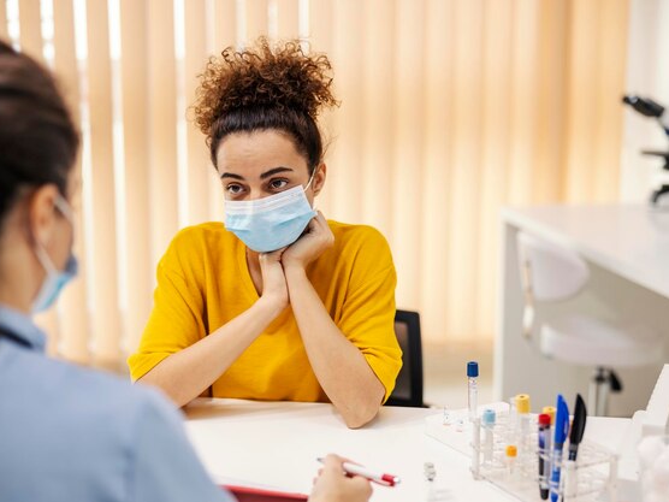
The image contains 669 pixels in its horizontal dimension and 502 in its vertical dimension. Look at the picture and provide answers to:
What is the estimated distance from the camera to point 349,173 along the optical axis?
3.41 metres

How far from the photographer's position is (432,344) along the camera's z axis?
11.9 ft

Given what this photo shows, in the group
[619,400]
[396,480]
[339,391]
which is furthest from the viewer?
[619,400]

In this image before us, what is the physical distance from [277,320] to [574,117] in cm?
216

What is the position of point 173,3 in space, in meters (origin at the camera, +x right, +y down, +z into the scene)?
(-0.56, -0.86, 3.22)

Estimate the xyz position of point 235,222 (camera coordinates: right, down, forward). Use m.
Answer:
(-0.18, -0.05, 1.71)

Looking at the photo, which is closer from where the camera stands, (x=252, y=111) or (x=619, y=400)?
(x=252, y=111)

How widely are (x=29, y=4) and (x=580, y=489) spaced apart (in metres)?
2.59

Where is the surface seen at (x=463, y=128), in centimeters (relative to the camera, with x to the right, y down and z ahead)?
(48, -46, 349)

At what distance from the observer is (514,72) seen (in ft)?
11.5

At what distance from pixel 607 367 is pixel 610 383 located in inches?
2.9

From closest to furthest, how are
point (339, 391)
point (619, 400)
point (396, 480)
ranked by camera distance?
point (396, 480)
point (339, 391)
point (619, 400)

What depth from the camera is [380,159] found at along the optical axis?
135 inches

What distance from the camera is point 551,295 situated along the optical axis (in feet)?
8.67

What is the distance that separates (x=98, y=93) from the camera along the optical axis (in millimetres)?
3207

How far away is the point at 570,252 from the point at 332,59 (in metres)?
1.22

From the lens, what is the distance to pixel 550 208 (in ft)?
10.7

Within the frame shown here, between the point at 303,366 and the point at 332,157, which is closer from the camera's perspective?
the point at 303,366

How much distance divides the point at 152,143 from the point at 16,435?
2.68 m

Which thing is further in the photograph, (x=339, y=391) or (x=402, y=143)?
(x=402, y=143)

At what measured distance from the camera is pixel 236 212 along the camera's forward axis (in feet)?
5.59

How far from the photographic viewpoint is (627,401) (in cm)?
320

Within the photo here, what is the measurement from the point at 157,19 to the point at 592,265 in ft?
5.59
